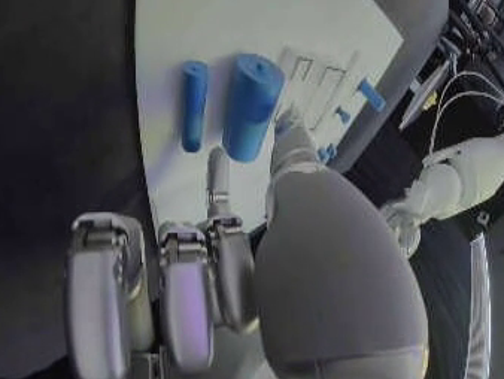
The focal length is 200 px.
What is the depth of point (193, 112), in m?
0.11
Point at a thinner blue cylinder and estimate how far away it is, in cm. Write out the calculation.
Pixel: (193, 103)
Edge pixels: (194, 61), (194, 152)
Size in pixels = 152 − 61 = 91 px
True size ≈ 4.9 cm
Depth = focal length × true size ÷ size in pixels = 200 × 4.9 ÷ 91 = 10.8 cm
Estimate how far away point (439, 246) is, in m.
1.44
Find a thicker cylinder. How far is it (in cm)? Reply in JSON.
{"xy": [251, 106], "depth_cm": 12.0}
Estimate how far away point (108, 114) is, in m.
0.09
